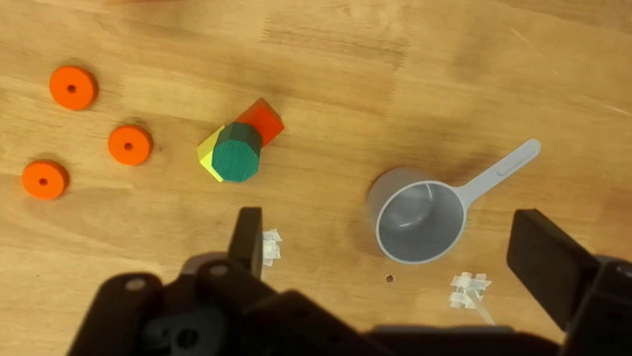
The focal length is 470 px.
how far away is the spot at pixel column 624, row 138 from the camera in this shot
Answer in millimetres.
roughly 509 millimetres

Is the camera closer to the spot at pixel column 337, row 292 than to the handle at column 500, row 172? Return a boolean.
false

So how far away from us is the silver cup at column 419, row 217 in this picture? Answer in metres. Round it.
roughly 0.49 metres

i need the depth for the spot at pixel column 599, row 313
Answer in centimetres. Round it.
roughly 9 centimetres

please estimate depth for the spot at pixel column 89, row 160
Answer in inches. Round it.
roughly 16 inches

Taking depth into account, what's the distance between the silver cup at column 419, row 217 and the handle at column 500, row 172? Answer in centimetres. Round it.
roughly 9 centimetres

